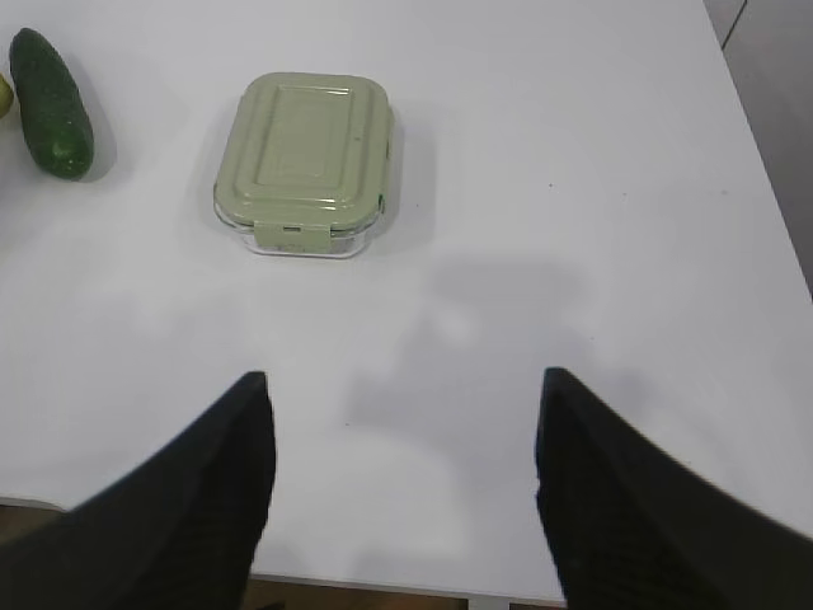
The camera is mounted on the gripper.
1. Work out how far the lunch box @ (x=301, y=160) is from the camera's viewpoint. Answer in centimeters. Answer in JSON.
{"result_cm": 39.0}
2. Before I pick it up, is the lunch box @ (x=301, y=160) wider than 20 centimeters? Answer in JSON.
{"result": false}
